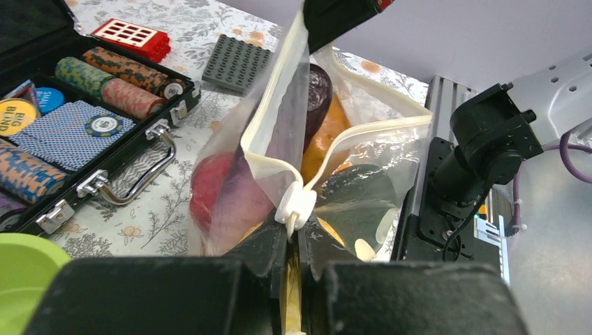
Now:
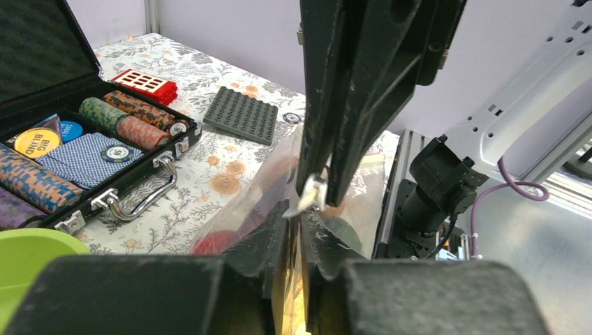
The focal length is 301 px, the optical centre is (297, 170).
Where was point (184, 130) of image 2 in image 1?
[180, 91]
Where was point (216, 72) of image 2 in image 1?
[214, 17]
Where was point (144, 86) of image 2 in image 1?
[130, 39]
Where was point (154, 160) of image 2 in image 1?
[147, 131]
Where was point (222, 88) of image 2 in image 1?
[221, 36]
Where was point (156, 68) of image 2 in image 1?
[144, 15]
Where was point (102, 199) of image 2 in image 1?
[89, 183]
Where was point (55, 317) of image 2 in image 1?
on the gripper
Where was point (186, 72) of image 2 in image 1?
[179, 19]
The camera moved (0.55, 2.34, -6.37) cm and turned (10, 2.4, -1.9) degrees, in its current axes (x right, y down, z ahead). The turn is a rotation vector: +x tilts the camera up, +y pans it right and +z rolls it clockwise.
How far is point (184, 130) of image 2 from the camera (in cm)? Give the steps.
Same point in image 1: (180, 91)
Lens distortion: small
Corrected for the turn = (180, 91) rotated by (-10, -2.4, 1.9) degrees = (171, 140)
Disparity in x = 171 − 184 = -13 px
Pixels from centre = 171 − 297 = -126 px
Depth = (focal length × move right − pixels from centre × move ahead) / disparity = (301 × 0.55 − (-126) × (-6.37)) / (-13) = (165.55 − 802.62) / (-13) = -637.07 / (-13) = 49.0 cm
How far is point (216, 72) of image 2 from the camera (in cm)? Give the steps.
Same point in image 1: (214, 17)
Lens distortion: small
Corrected for the turn = (214, 17) rotated by (-10, -2.4, 1.9) degrees = (211, 74)
Disparity in x = 211 − 216 = -5 px, too small to triangulate
Estimated depth ≈ 72.0 cm
